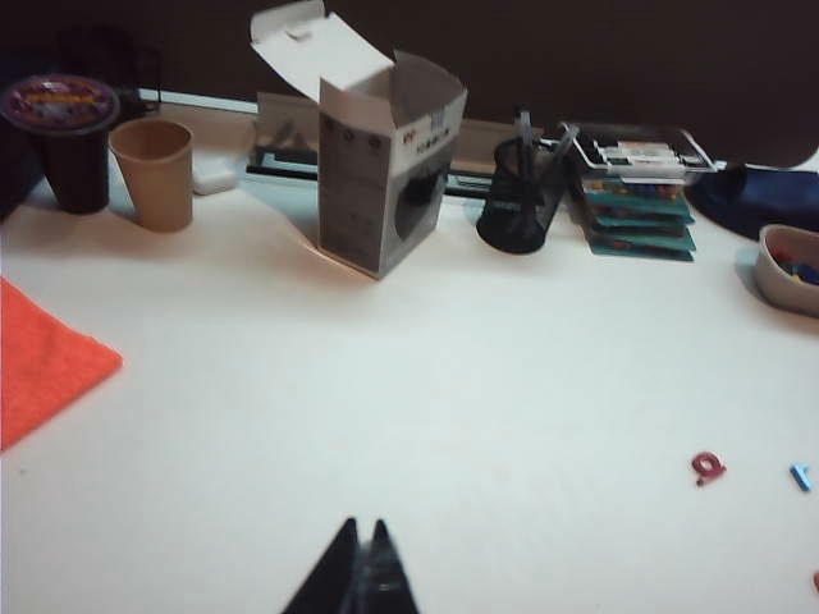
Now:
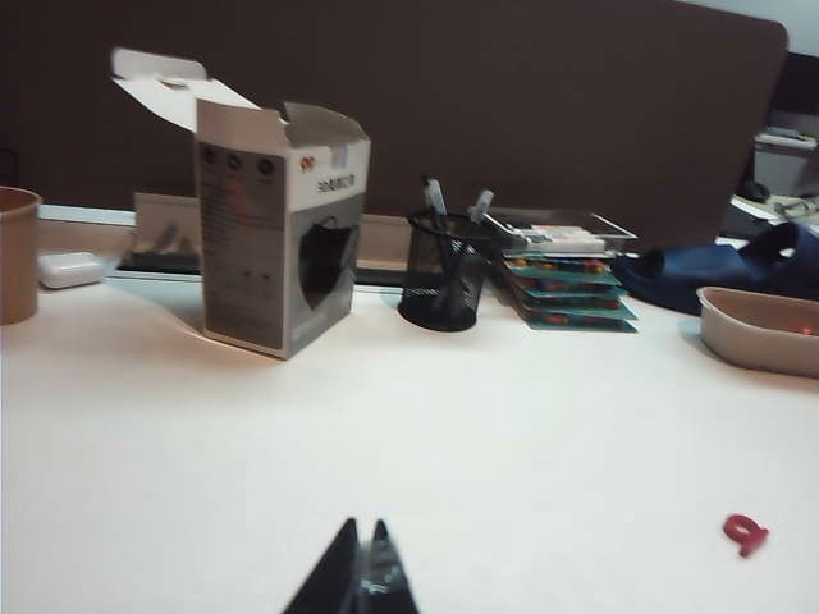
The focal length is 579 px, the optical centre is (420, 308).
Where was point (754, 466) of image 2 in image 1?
[743, 412]
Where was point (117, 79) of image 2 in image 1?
[253, 44]
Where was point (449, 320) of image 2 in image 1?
[520, 242]
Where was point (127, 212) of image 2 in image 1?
[250, 104]
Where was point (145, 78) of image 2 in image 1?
[276, 35]
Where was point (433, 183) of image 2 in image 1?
[523, 114]
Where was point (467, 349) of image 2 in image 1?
[532, 275]
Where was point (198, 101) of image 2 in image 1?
[322, 82]
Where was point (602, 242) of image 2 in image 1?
[682, 167]
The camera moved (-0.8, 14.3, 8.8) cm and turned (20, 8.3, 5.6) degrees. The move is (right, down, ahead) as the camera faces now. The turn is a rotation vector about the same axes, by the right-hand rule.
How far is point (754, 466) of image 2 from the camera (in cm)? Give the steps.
Same point in image 1: (743, 412)
Lens distortion: small
With the camera's turn undone = (743, 412) rotated by (-20, -8.3, -5.6) degrees = (690, 596)
Parallax in y = 596 - 466 = 130 px
Pixels from centre = 596 - 308 = 288 px
Depth = (focal length * move down - pixels from centre * move ahead) / parallax = (579 * 14.3 - 288 * 8.8) / 130 = (8279.7 - 2534.4) / 130 = 5745.3 / 130 = 44.2 cm
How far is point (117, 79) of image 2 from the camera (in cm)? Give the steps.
Same point in image 1: (253, 44)
Lens distortion: small
With the camera's turn undone = (253, 44) rotated by (-20, -8.3, -5.6) degrees = (161, 275)
Parallax in y = 275 - 79 = 196 px
Pixels from centre = 275 - 308 = -33 px
Depth = (focal length * move down - pixels from centre * move ahead) / parallax = (579 * 14.3 - (-33) * 8.8) / 196 = (8279.7 - (-290.4)) / 196 = 8570.1 / 196 = 43.7 cm
